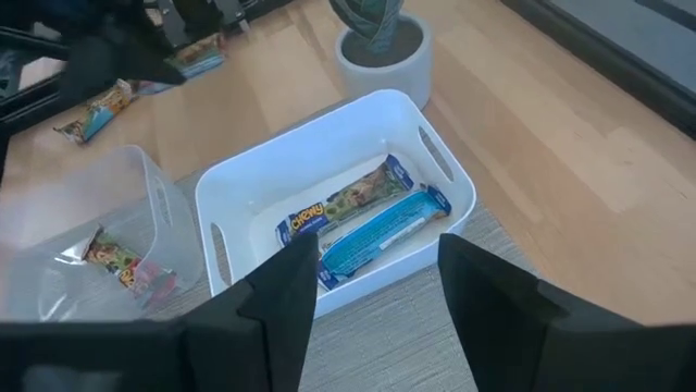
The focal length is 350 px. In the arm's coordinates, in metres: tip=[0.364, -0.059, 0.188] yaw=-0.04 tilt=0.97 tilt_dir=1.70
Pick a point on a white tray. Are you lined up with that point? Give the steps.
White tray: at (436, 163)
Spot straight below the gripper: (422, 356)
Offset right in the image ≈ 0.031 m
Offset up in the image ≈ 0.135 m
Image right, in the arm's axes = (cos(yaw), sin(yaw)) = (cos(-0.04), sin(-0.04)) = (0.999, -0.040)
Image up, in the arm's axes = (-sin(yaw), cos(yaw)) = (0.040, 0.999)
Move = offset right · image right + offset up · image up = 0.031 · (0.999, -0.040) + 0.135 · (0.040, 0.999) = (0.036, 0.134) m
Target = tip + move = (0.364, -0.059) + (0.036, 0.134) = (0.400, 0.075) m
Distance to move = √(0.036² + 0.134²) = 0.139 m
Lined up (within 0.02 m)? 0.139 ≥ 0.02, so no
